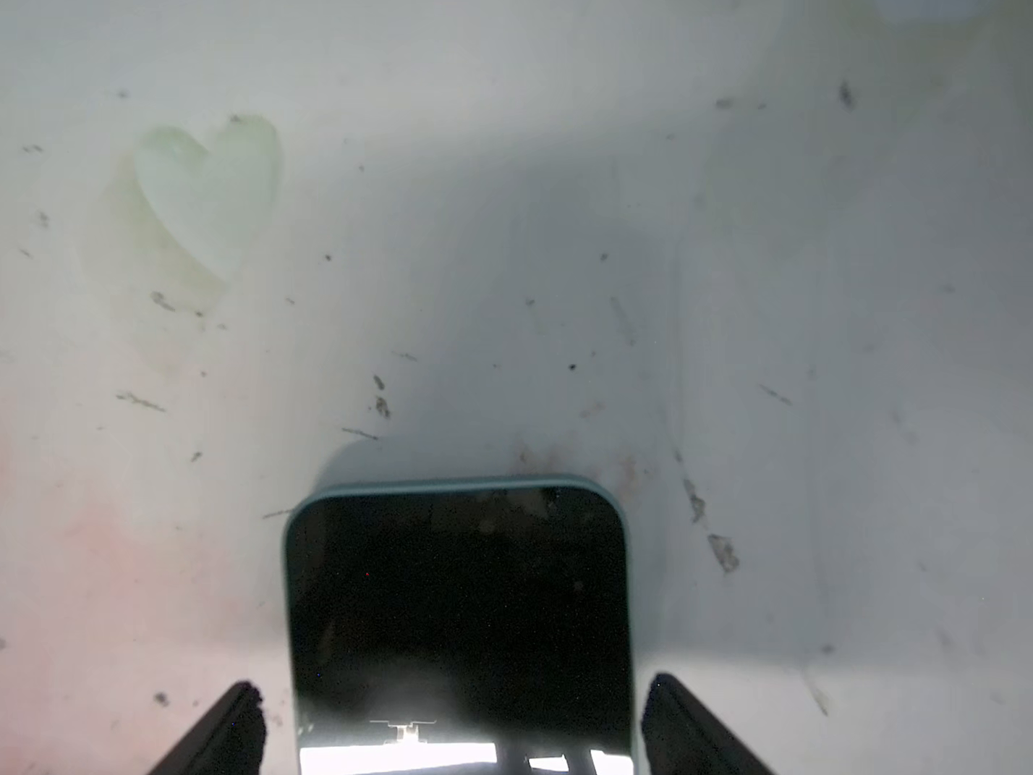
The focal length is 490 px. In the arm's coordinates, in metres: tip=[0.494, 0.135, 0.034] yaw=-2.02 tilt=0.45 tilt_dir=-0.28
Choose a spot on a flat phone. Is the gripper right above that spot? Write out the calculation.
Flat phone: at (458, 586)
Spot straight below the gripper: (443, 680)
Error right in the picture ~ 0.003 m
Error up in the picture ~ 0.018 m
Picture right, in the arm's axes = (cos(yaw), sin(yaw)) = (cos(-2.02), sin(-2.02)) = (-0.434, -0.901)
Picture up, in the arm's axes = (-sin(yaw), cos(yaw)) = (0.901, -0.434)
Move = error right * picture right + error up * picture up = 0.003 * (-0.434, -0.901) + 0.018 * (0.901, -0.434) = (0.015, -0.011) m
Goal = tip + move = (0.494, 0.135) + (0.015, -0.011) = (0.509, 0.124) m
Distance to move = sqrt(0.015**2 + (-0.011)**2) = 0.019 m
Lined up (within 0.02 m)? 0.019 < 0.02, so yes
